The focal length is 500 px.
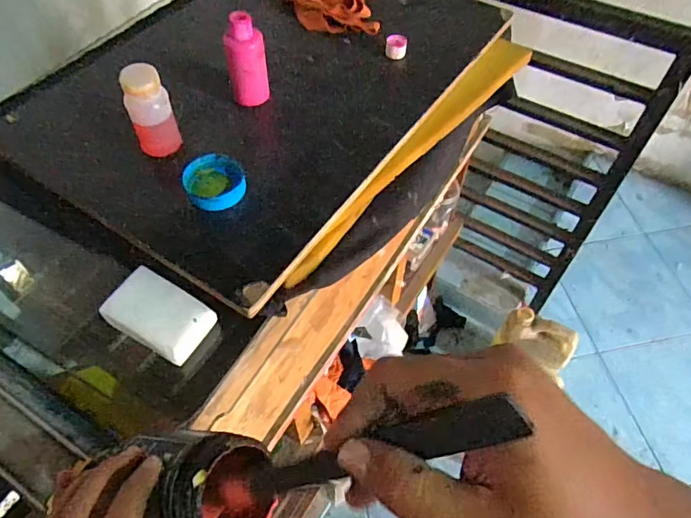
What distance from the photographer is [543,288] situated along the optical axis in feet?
4.642

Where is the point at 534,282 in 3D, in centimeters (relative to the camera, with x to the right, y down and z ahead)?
(54.1, 6.7, 142.9)

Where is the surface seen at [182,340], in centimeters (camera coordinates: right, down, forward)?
(-14.7, 7.4, 45.2)

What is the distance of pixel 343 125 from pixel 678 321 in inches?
59.12

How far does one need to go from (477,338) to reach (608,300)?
44.9cm

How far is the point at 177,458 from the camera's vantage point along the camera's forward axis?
0.281m

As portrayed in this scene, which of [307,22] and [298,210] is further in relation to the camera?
[307,22]

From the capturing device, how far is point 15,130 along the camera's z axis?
56.8 centimetres

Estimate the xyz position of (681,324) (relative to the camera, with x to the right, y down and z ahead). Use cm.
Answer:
(106.8, 20.9, 158.9)

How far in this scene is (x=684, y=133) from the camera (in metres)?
1.722

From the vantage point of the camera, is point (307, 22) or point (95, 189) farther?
point (307, 22)

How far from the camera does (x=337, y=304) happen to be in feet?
2.169

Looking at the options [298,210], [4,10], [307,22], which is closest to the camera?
[298,210]

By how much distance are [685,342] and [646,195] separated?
0.558m

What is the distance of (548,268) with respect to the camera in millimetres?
1384

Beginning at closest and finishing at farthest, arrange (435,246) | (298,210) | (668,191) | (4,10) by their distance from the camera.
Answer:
(298,210) < (435,246) < (4,10) < (668,191)

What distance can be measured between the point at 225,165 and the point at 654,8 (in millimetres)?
1637

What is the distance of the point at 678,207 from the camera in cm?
178.7

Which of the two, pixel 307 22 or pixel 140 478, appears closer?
pixel 140 478

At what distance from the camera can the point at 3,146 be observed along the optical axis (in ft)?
1.810

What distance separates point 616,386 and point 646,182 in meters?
0.801

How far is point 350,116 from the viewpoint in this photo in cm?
60.8

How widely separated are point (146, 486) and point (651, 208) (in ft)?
6.513
